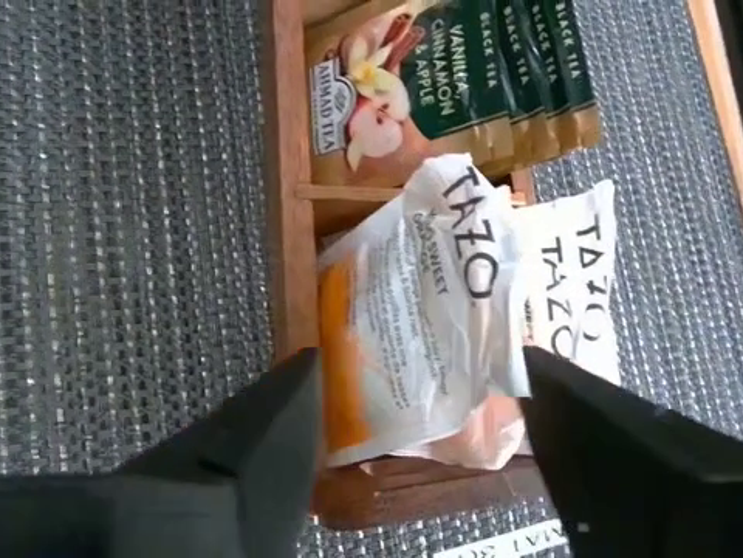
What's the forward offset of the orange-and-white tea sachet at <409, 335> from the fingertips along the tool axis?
roughly 1.1 centimeters
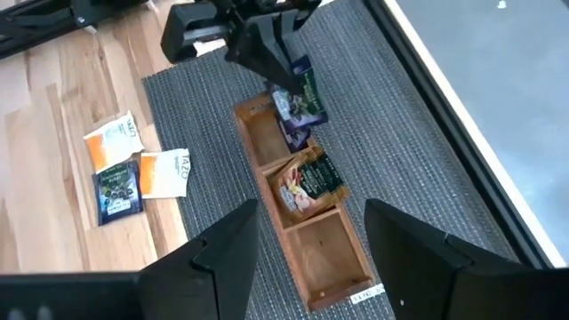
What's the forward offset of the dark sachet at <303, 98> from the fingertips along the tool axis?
roughly 19.9 centimeters
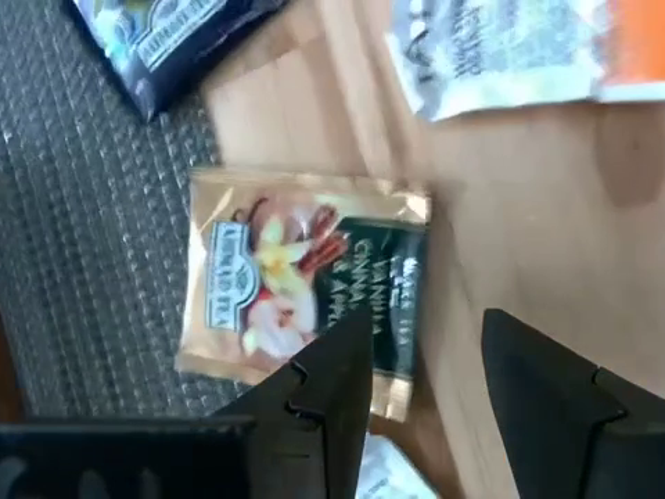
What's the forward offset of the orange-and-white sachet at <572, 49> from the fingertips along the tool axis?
roughly 1.9 centimeters
